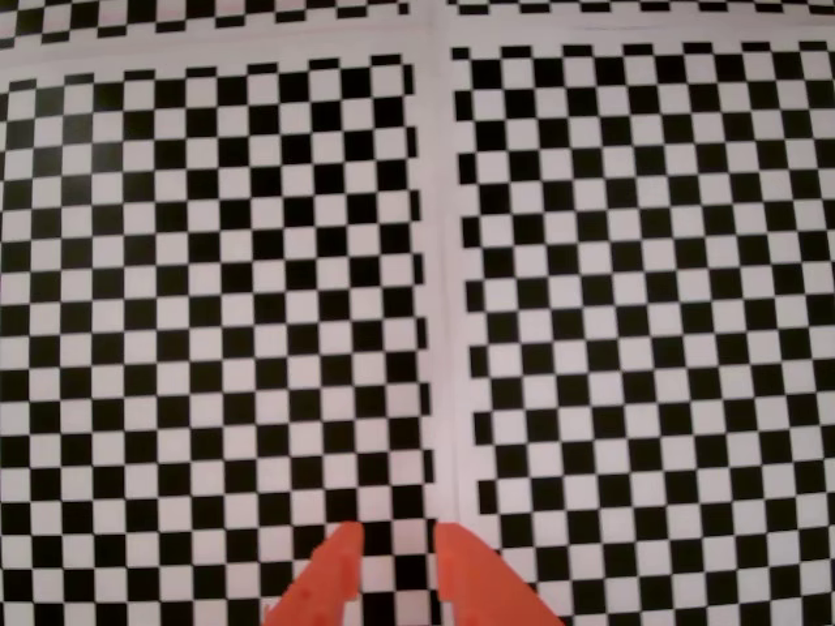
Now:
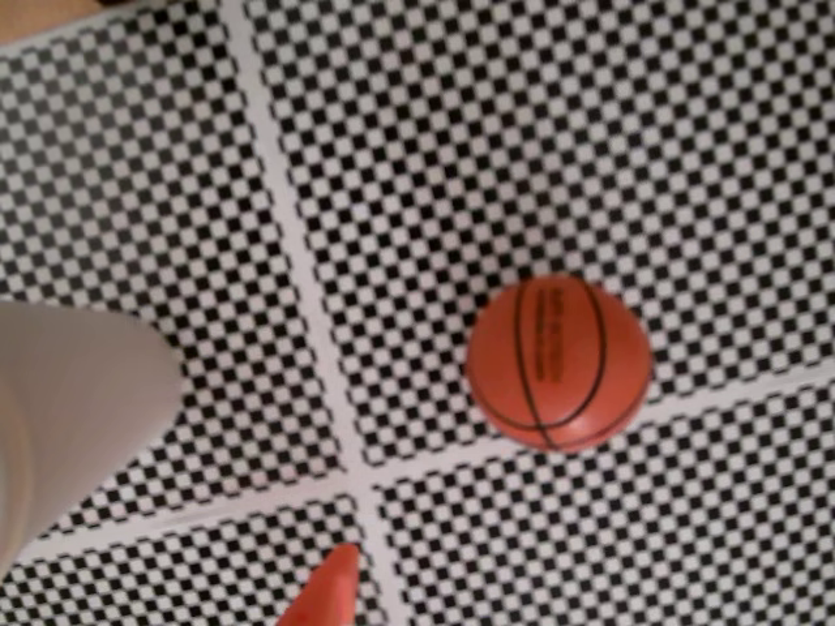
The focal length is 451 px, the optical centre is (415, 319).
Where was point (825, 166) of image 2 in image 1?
out of view
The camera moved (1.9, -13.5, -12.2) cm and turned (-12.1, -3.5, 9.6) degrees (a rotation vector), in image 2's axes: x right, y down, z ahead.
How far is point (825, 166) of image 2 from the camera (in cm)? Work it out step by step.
Same point in image 1: out of view, so can't triangulate
Estimated depth ≈ 17.4 cm
